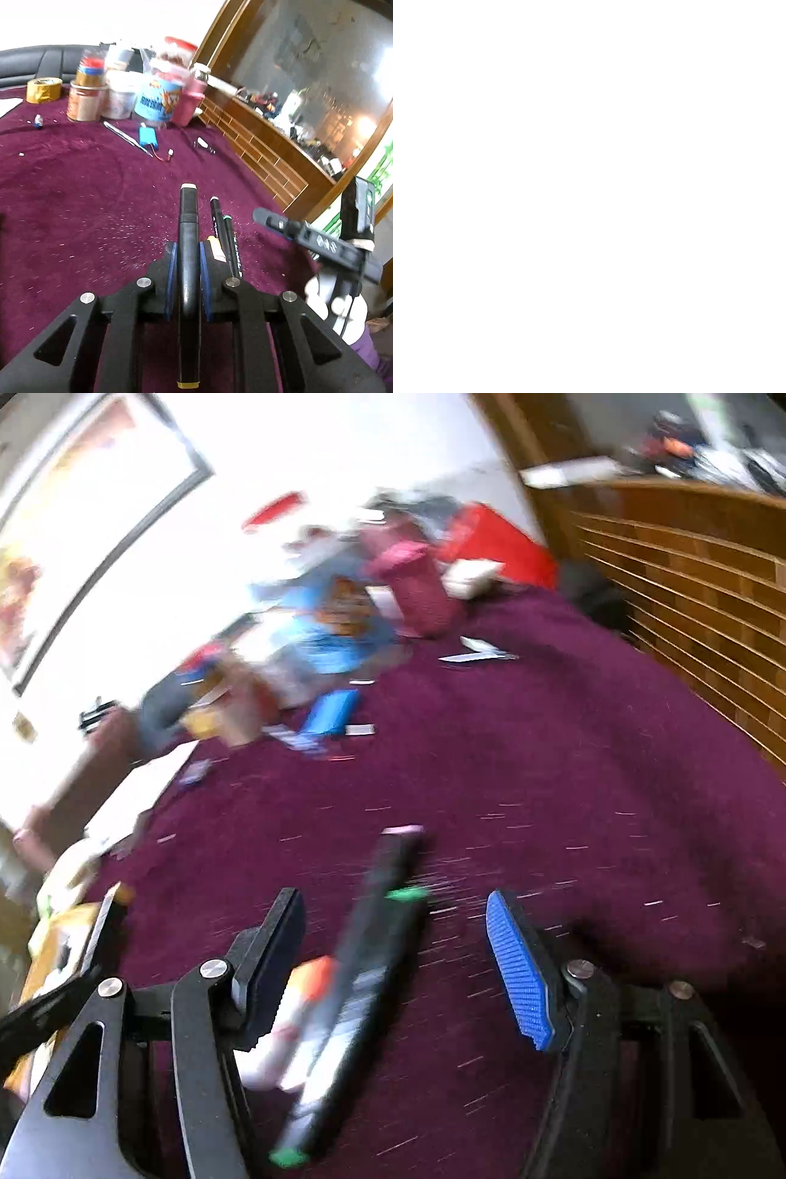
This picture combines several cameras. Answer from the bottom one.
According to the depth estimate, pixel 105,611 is 133 centimetres from the camera.
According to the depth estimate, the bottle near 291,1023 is 15 centimetres from the camera.
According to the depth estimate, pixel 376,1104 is 11 centimetres from the camera.
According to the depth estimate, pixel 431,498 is 119 centimetres from the camera.
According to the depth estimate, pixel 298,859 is 25 centimetres from the camera.
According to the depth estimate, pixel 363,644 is 37 centimetres from the camera.
